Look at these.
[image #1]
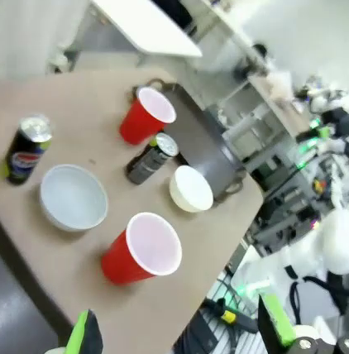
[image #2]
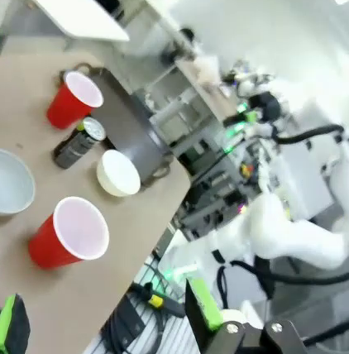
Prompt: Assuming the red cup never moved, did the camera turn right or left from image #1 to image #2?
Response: Right

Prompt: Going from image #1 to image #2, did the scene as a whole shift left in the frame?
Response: Yes

